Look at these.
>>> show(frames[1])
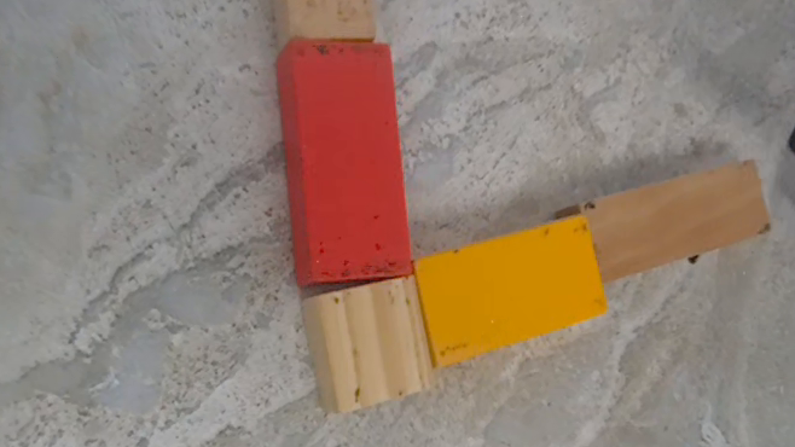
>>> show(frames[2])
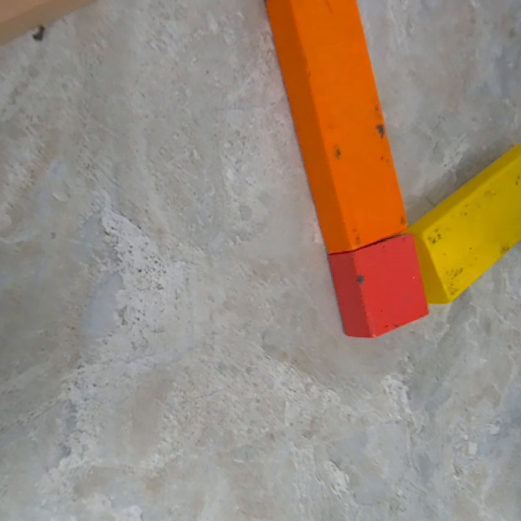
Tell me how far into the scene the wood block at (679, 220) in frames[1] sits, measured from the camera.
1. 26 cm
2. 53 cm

1. 26 cm

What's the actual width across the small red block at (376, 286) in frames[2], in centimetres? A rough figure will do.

3 cm

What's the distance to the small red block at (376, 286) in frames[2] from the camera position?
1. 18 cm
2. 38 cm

1. 18 cm

